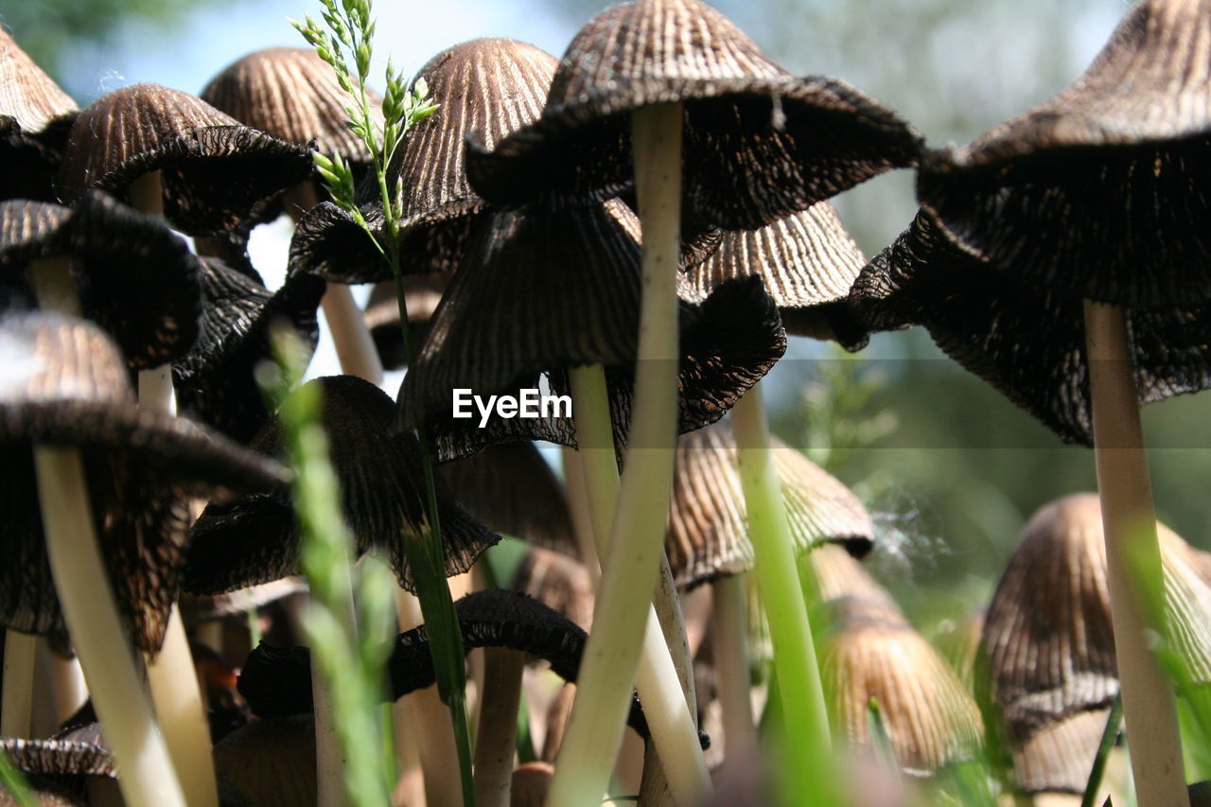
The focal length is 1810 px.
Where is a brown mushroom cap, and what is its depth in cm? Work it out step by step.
Position in the image: (363, 499)
Edges: (189, 551), (439, 480)
Size in pixels = √((439 − 189)² + (551 − 480)²) = 260 px
Physical size ≈ 2.1 cm
Distance from the camera = focal length × physical size ÷ size in pixels = 1810 × 2.1 ÷ 260 = 14.6 cm
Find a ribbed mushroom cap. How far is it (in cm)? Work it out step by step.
Position in the image: (414, 658)
Edges: (240, 680), (585, 633)
Size in pixels = √((585 − 240)² + (680 − 633)²) = 348 px
Physical size ≈ 2.9 cm
Distance from the camera = focal length × physical size ÷ size in pixels = 1810 × 2.9 ÷ 348 = 15.1 cm
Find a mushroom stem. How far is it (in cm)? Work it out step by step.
Position in the image: (654, 641)
Edges: (578, 368), (694, 798)
Size in pixels = √((694 − 578)² + (798 − 368)²) = 445 px
Physical size ≈ 3.3 cm
Distance from the camera = focal length × physical size ÷ size in pixels = 1810 × 3.3 ÷ 445 = 13.4 cm
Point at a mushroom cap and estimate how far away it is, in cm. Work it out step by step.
Position in the image: (575, 324)
Edges: (430, 331), (779, 324)
Size in pixels = √((779 − 430)² + (331 − 324)²) = 349 px
Physical size ≈ 2.5 cm
Distance from the camera = focal length × physical size ÷ size in pixels = 1810 × 2.5 ÷ 349 = 13.0 cm
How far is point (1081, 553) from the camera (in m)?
0.213
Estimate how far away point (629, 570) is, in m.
0.121
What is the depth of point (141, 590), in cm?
12.5
